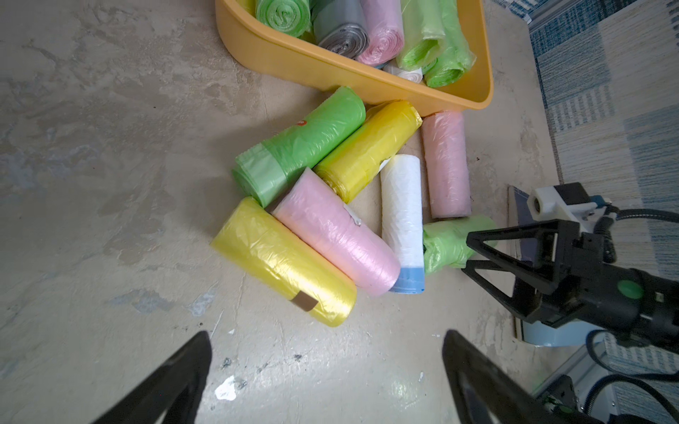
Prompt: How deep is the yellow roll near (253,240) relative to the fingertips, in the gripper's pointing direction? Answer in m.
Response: 0.085

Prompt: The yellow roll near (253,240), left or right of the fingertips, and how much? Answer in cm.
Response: 5.6 left

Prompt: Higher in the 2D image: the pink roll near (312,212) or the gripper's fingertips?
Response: the pink roll near (312,212)

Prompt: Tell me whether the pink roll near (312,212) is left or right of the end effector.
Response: left

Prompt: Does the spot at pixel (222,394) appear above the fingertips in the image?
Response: no

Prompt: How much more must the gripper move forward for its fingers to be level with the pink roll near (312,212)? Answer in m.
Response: 0.113

